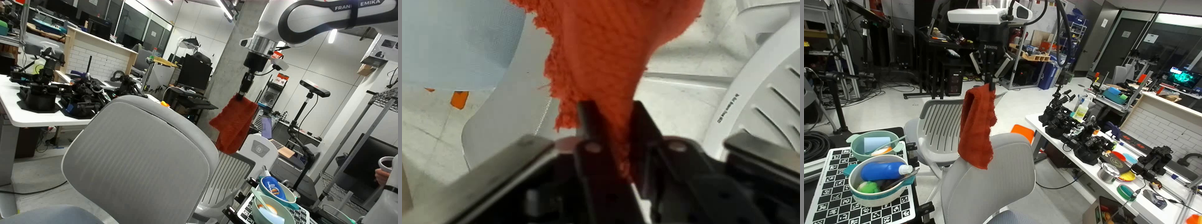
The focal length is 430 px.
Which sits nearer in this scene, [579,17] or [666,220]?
[666,220]

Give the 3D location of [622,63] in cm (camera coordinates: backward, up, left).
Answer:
(-15.0, 1.7, -0.7)

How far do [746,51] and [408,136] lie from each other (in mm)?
1115

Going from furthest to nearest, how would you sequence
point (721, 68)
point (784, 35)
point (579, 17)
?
point (721, 68)
point (784, 35)
point (579, 17)

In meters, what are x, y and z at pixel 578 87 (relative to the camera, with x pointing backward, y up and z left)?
(-0.159, 0.009, 0.009)

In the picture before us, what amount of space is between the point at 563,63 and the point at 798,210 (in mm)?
91

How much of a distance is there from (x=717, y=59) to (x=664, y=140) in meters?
1.213

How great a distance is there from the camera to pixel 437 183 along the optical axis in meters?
1.478

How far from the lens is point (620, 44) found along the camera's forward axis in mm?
147

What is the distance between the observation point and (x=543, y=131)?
435 mm

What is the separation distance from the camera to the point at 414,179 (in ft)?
4.843

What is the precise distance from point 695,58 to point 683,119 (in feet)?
0.622

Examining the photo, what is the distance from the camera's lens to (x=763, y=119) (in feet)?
2.233

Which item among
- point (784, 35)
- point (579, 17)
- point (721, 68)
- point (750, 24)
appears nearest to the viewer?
point (579, 17)

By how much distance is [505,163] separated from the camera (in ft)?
0.374

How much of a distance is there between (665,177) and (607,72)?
0.044 metres

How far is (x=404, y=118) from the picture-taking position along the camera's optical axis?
1.397 meters

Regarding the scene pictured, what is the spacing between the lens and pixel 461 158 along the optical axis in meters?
1.443

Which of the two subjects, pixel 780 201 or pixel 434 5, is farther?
pixel 434 5

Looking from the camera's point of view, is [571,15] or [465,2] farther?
[465,2]

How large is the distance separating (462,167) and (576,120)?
1383 mm

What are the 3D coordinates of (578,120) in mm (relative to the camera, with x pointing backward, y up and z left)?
(-164, -3, 9)

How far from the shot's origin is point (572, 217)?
127 mm
